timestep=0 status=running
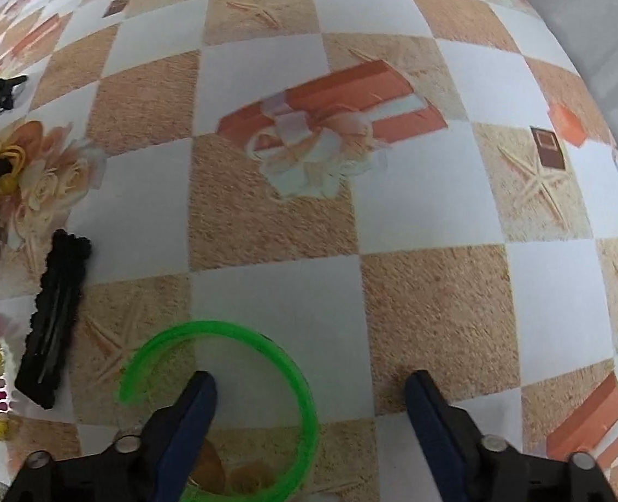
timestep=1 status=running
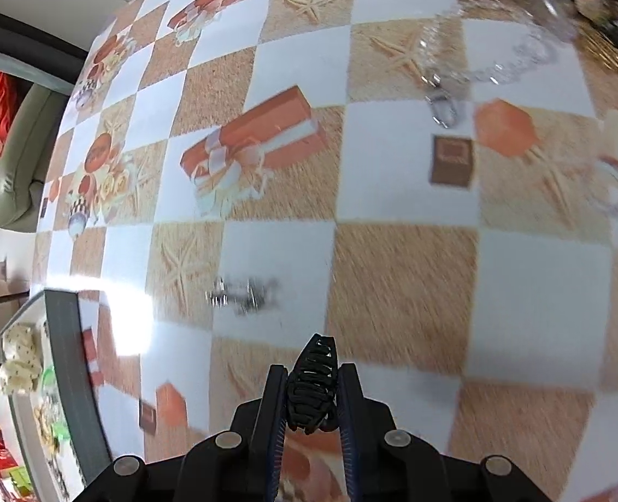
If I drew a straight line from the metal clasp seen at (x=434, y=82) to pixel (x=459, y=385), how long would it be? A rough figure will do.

approximately 14 cm

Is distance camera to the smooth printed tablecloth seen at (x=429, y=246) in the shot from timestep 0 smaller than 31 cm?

yes

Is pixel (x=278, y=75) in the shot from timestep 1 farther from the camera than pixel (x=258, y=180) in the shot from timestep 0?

yes

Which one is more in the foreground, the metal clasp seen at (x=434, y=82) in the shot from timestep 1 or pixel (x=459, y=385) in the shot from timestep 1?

pixel (x=459, y=385) in the shot from timestep 1

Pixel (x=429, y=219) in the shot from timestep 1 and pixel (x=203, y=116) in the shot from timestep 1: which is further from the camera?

pixel (x=203, y=116) in the shot from timestep 1

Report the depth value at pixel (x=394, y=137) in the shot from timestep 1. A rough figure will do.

approximately 15 cm

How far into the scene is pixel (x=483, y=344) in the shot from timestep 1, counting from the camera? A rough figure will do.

approximately 12 cm

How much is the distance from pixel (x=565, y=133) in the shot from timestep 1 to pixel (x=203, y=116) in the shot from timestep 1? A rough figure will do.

approximately 22 cm

